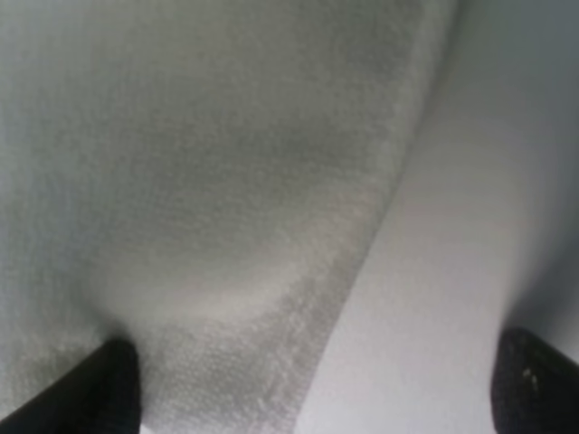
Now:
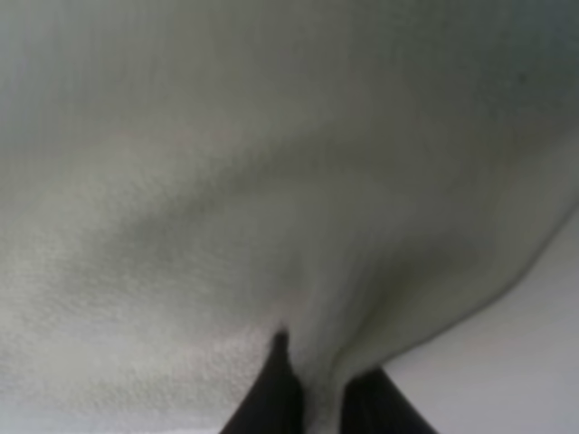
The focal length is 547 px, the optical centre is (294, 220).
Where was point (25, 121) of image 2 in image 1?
out of view
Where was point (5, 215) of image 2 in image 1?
out of view
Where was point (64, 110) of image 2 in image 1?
out of view
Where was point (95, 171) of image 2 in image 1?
out of view
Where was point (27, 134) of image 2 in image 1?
out of view
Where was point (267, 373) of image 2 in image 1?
on the gripper
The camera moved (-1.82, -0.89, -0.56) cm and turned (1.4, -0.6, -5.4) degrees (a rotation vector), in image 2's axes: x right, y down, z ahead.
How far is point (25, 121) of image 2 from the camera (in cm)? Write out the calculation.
Match in image 1: out of view, so can't triangulate
Depth by eye ≈ 10.0 cm
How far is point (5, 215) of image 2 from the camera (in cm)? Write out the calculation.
Match in image 1: out of view, so can't triangulate
Depth by eye ≈ 10.5 cm
